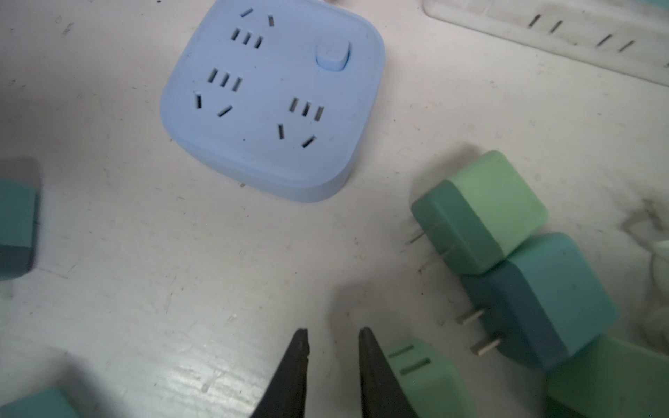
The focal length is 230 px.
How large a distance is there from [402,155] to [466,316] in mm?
87

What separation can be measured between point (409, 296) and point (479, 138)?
9.8 cm

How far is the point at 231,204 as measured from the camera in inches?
5.15

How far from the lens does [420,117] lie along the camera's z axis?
0.145m

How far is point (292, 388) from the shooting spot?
6.5 centimetres

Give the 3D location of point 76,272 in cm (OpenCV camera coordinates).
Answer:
(-13.3, 3.3, 12.1)

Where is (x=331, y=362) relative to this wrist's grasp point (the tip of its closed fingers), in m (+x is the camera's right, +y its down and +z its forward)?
(0.000, 0.021, 0.020)

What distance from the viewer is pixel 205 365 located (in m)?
0.113

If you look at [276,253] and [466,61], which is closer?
[276,253]

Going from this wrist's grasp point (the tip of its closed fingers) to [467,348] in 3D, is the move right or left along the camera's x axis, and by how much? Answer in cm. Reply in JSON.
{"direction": "right", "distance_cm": 6.8}

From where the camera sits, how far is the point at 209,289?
0.121 metres

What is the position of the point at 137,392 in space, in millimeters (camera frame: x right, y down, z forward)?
(-92, 82, 110)

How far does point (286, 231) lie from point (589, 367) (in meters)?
0.145

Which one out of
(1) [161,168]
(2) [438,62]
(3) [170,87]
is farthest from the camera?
(2) [438,62]

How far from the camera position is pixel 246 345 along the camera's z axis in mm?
115

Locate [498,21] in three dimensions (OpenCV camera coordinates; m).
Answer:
(0.106, -0.110, 0.150)

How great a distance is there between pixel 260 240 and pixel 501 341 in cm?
12.5

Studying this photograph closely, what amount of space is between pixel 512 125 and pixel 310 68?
0.127 meters

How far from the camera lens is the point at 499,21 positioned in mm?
150

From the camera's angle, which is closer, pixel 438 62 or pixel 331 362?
pixel 331 362

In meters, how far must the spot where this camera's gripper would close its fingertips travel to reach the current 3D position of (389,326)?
0.039

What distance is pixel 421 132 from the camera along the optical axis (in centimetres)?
14.3

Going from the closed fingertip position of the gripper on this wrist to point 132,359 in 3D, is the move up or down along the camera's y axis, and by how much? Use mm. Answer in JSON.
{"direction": "down", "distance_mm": 19}

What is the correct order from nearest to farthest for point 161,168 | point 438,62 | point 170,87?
point 170,87, point 161,168, point 438,62

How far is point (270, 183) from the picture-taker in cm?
10.9

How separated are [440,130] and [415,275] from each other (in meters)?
0.083
